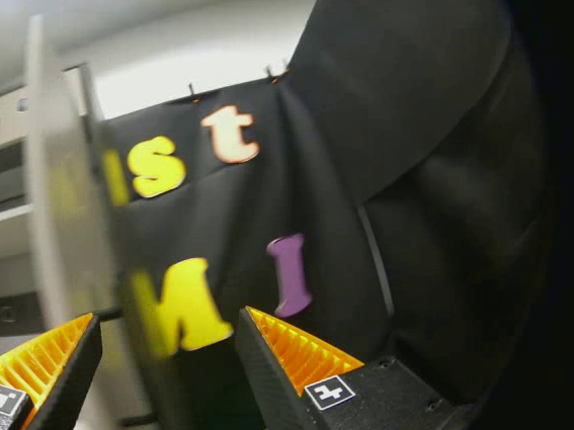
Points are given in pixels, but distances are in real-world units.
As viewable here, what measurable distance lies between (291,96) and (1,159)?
942 mm

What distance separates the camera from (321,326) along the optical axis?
95.9cm

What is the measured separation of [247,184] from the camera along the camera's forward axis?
3.011 ft

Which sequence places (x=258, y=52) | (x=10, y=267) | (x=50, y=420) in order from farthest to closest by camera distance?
(x=258, y=52), (x=10, y=267), (x=50, y=420)

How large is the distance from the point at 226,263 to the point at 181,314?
0.679 ft

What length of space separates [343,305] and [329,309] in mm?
57

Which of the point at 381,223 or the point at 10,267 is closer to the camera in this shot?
the point at 10,267

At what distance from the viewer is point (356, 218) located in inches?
40.60

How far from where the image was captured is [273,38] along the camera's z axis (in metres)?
1.177

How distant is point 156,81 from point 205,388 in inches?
47.54

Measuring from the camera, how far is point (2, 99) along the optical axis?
35.3 cm

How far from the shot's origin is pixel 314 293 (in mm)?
976

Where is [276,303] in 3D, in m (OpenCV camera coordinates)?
(-0.014, 0.300, 0.909)

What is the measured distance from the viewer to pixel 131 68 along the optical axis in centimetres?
93.9

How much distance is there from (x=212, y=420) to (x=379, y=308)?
0.716 metres

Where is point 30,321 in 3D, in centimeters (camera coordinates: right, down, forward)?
(-54.1, 29.4, 46.8)

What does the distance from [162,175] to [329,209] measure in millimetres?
539

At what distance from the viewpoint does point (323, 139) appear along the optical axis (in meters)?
1.018

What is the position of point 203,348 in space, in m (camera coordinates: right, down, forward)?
(-0.205, 0.444, 0.795)

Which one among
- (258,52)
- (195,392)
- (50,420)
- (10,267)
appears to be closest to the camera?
(50,420)

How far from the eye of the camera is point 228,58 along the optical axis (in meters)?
1.061

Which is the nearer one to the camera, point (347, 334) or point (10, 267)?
point (10, 267)
